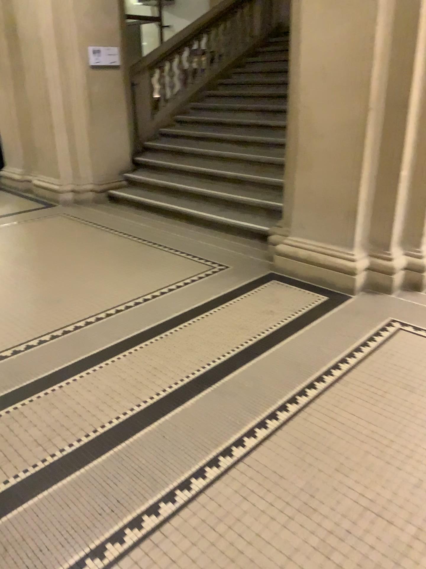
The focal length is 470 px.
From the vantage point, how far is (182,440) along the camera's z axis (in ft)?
6.70

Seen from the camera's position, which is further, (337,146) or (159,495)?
(337,146)

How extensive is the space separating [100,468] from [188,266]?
227cm

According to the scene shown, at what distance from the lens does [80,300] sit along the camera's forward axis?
11.1 feet

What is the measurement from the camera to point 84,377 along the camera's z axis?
2.50 metres

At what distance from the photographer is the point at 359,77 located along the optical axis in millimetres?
3051

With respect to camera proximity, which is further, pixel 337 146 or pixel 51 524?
pixel 337 146

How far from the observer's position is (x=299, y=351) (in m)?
2.71

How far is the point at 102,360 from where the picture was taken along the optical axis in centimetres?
266

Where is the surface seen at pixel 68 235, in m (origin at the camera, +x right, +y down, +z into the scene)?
(-1.46, -0.43, 4.82)

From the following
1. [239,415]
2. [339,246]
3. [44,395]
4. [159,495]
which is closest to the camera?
[159,495]

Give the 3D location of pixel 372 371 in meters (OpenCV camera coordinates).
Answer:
(0.85, 0.49, 2.51)

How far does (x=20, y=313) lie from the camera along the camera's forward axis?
10.6 feet

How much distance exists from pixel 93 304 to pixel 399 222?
7.29ft

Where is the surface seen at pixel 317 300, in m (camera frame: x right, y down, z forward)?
(0.74, 0.15, 3.33)

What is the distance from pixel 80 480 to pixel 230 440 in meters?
0.64

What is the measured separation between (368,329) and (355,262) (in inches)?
24.8

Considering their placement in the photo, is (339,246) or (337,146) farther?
(339,246)

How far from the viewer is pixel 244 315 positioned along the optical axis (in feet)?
10.3

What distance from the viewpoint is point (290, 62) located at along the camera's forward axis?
3293 millimetres

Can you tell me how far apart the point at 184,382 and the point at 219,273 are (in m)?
1.52

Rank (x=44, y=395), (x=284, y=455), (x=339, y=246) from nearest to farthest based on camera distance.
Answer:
(x=284, y=455), (x=44, y=395), (x=339, y=246)

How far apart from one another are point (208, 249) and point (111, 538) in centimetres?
305
